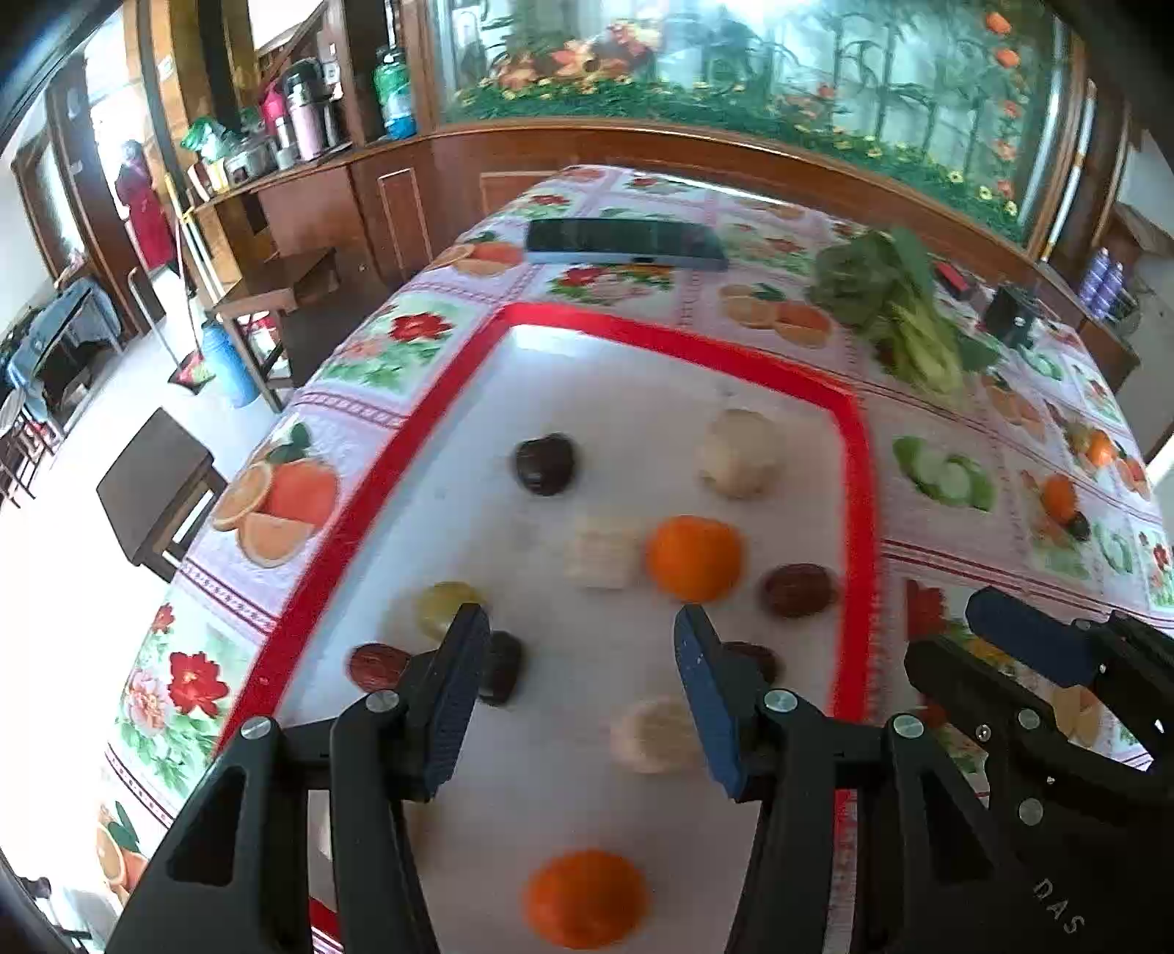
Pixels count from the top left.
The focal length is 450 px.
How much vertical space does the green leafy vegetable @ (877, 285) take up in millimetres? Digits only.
62

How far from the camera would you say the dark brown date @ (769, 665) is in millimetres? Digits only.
144

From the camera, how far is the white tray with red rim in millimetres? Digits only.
225

